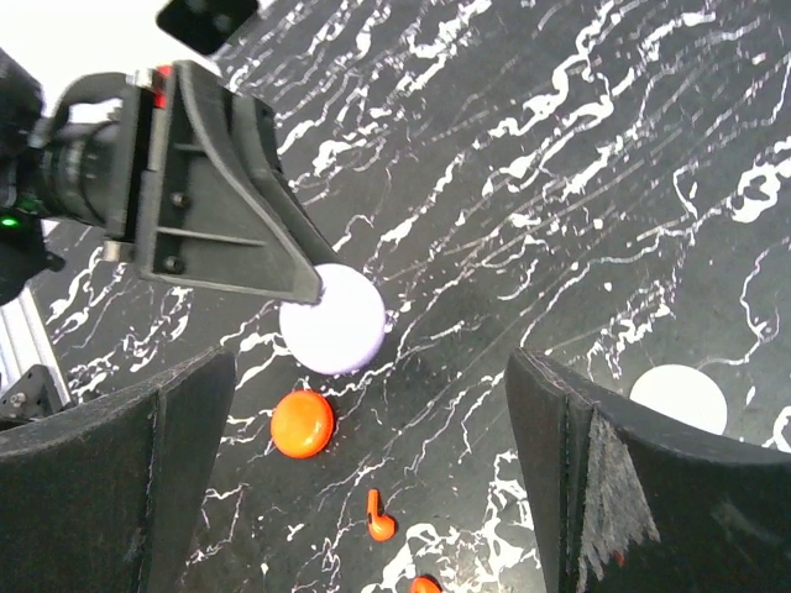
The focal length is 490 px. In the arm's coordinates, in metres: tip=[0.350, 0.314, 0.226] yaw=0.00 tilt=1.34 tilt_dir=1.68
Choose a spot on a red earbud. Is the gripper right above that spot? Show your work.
Red earbud: pixel (380, 524)
Going straight down, the gripper lands at: (497, 446)
Gap right in the image ≈ -0.081 m
Gap up in the image ≈ -0.047 m
Image right, in the arm's axes = (cos(yaw), sin(yaw)) = (cos(0.00), sin(0.00)) = (1.000, 0.000)
Image up, in the arm's axes = (-sin(yaw), cos(yaw)) = (0.000, 1.000)
Move = gap right × image right + gap up × image up = -0.081 × (1.000, 0.000) + (-0.047) × (0.000, 1.000) = (-0.081, -0.047) m
New position = tip + move = (0.350, 0.314) + (-0.081, -0.047) = (0.269, 0.267) m
Distance to move = √((-0.081)² + (-0.047)²) = 0.094 m
Lined up (within 0.02 m)? 0.094 ≥ 0.02, so no
